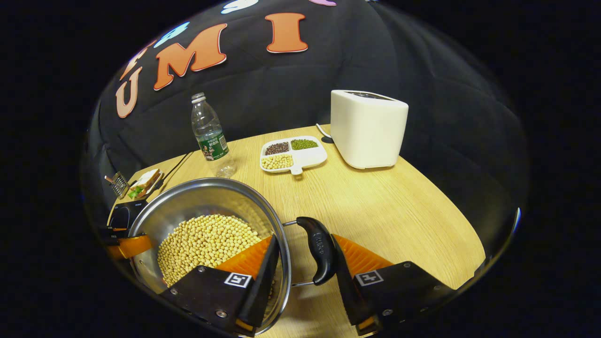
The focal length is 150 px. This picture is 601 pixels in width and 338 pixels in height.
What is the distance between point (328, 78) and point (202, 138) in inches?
21.09

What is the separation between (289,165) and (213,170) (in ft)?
0.577

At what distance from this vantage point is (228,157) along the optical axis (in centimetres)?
31.2

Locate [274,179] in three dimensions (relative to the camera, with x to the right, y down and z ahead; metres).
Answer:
(-0.054, 0.015, 0.305)

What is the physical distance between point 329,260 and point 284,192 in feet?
0.604

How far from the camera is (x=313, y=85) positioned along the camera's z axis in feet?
1.668

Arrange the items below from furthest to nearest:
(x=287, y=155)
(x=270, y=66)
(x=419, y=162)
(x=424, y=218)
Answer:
1. (x=419, y=162)
2. (x=270, y=66)
3. (x=287, y=155)
4. (x=424, y=218)

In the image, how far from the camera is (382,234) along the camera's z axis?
0.570 ft

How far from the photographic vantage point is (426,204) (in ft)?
0.646

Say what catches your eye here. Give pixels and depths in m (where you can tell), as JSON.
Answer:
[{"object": "cooktop", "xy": [123, 216]}, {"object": "pot", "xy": [202, 202], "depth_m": 0.200}]

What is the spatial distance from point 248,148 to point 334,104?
285 millimetres

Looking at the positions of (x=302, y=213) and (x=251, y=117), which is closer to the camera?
(x=302, y=213)

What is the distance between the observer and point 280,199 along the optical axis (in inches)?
10.12

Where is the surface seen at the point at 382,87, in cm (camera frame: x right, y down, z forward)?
(38.5, -45.9, 52.5)

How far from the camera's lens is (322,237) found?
118mm

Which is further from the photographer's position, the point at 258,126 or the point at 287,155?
the point at 258,126

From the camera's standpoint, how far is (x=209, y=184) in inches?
7.45

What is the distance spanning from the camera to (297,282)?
134mm
